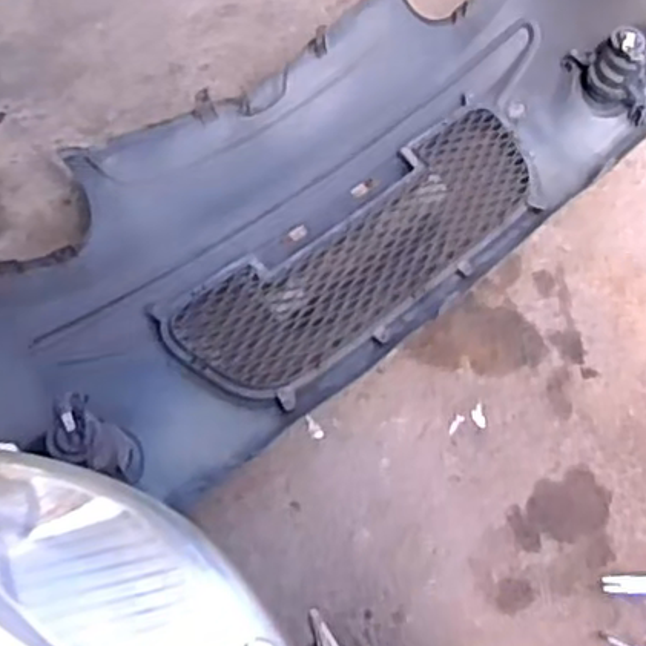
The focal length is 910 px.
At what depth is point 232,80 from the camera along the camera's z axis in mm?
2114

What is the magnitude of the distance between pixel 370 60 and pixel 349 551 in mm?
979

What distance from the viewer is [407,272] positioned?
1.813 meters

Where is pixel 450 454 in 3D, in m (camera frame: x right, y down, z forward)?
(0.227, 0.227, 1.649)

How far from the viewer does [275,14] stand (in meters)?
2.239

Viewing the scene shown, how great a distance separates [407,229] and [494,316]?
0.849 ft

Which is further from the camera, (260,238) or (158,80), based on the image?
(158,80)

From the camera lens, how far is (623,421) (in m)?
1.659

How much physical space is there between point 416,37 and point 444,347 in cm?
68.9

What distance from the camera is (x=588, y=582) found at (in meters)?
1.532

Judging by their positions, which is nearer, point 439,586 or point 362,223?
point 439,586

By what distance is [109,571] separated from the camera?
76.5 cm

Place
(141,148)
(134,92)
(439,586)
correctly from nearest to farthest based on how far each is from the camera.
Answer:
(439,586) < (141,148) < (134,92)

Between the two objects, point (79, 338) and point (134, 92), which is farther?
point (134, 92)

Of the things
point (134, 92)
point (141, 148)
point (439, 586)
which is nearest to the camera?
point (439, 586)

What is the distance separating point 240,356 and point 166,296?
180 mm

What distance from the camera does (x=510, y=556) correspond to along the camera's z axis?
1.557m

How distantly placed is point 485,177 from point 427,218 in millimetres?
162

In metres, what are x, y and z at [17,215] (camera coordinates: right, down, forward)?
(-0.626, -0.230, 1.973)

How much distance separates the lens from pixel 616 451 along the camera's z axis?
1.630m

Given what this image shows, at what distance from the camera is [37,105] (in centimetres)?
213.7

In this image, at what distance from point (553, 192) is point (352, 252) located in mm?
447

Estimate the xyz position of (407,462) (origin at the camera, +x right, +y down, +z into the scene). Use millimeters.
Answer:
(151, 238, 1651)
